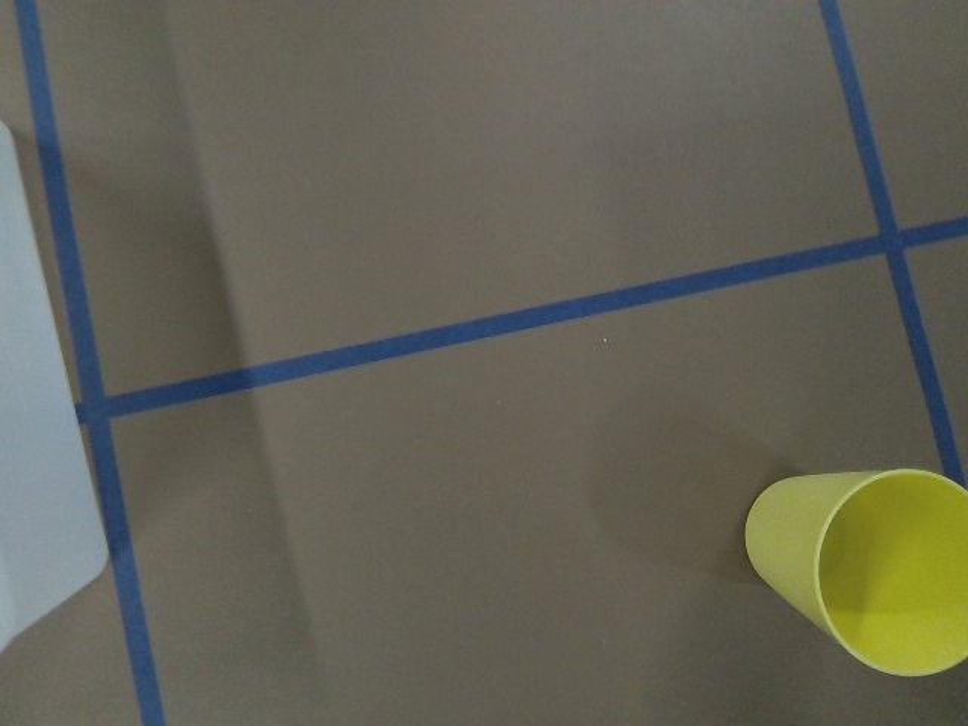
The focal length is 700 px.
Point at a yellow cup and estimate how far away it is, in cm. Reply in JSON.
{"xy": [862, 551], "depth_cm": 32.1}
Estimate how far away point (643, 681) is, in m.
0.329
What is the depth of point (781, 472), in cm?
34.2
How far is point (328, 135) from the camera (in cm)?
33.7
